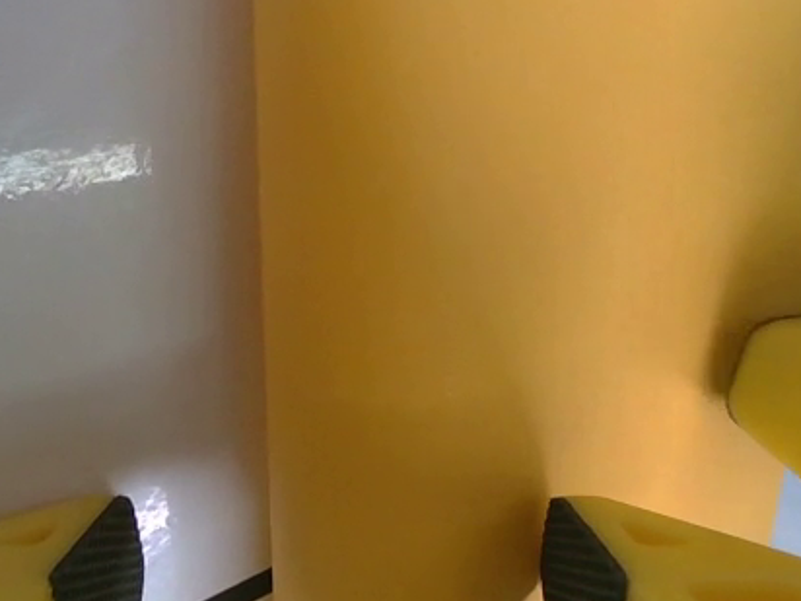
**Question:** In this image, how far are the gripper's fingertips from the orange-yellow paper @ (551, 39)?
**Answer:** I'd put it at 2.4 in.

